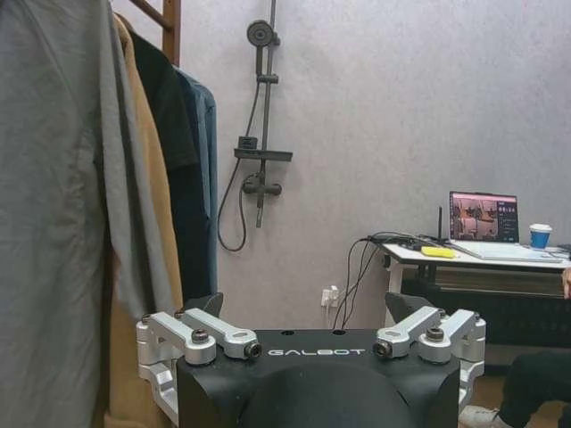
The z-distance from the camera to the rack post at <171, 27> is 0.95 metres.
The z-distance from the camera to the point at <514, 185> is 1.82 metres.
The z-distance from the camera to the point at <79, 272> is 0.36 metres.
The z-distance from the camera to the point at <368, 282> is 1.83 metres.
